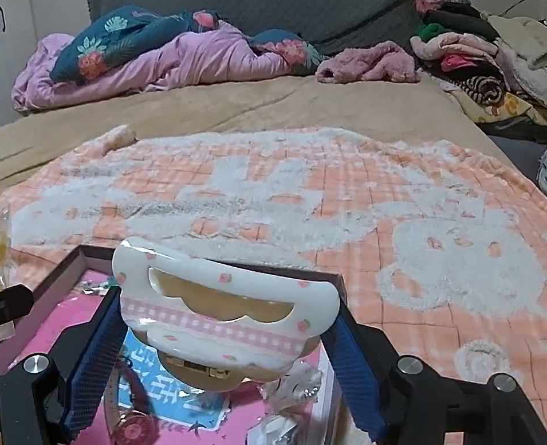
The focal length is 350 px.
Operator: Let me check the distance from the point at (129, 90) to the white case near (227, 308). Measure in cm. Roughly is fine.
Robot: It's about 156 cm.
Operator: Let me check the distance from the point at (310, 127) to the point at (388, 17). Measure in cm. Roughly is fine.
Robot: It's about 134 cm.
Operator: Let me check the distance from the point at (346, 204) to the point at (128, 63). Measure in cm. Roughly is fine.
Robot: It's about 129 cm.
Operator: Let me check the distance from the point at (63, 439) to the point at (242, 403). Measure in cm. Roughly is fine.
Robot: It's about 22 cm.
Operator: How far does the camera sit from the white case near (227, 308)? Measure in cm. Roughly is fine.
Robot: Approximately 10 cm.
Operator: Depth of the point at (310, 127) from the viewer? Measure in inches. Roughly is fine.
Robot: It's about 33 in away.
